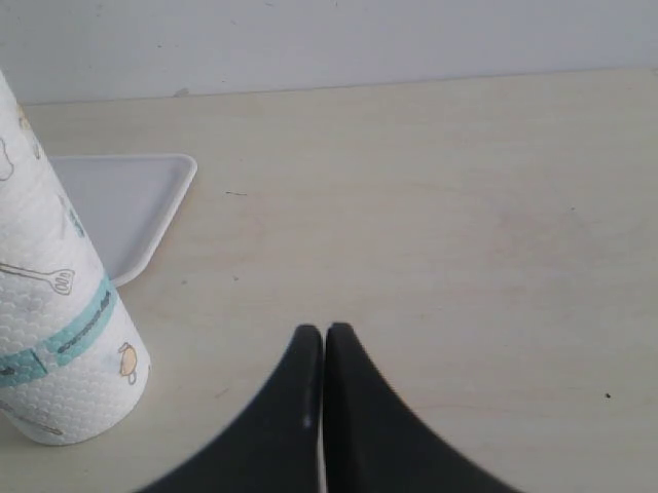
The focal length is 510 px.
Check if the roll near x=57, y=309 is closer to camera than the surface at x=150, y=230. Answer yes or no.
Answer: Yes
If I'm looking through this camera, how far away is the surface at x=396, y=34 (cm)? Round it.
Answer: 61
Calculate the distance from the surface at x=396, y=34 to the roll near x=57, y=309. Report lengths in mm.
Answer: 498
